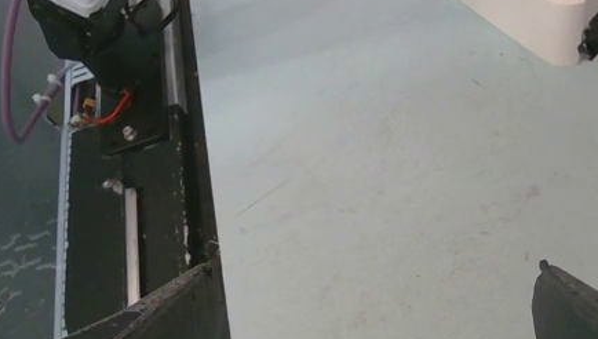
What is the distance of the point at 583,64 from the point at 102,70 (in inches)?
17.98

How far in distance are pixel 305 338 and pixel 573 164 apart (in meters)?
0.256

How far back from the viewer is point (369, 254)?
18.82 inches

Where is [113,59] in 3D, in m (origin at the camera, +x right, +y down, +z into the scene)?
(-0.177, -0.105, 0.615)

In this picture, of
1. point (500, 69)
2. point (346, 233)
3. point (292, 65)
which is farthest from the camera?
point (292, 65)

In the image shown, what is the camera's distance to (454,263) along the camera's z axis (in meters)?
0.450

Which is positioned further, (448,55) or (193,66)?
(193,66)

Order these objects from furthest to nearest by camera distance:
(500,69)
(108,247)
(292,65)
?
(292,65) → (108,247) → (500,69)

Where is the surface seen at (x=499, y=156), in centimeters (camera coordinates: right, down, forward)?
(16.8, -1.1, 48.4)

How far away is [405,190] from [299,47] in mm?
208

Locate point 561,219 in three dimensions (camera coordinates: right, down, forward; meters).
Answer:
(0.204, 0.039, 0.438)

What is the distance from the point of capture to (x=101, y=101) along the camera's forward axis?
654 millimetres

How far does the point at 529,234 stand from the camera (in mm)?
441

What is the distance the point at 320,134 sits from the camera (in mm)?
557

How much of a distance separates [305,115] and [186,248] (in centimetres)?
16.4

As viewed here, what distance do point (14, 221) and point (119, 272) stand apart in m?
0.143

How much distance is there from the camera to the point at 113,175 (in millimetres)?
606

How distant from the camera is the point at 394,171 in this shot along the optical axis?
1.673 ft

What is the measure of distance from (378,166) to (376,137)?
0.099 feet

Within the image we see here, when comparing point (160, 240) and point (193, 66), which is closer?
point (160, 240)

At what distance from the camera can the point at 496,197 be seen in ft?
1.530

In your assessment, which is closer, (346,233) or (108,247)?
(346,233)

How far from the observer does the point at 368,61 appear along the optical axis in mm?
582
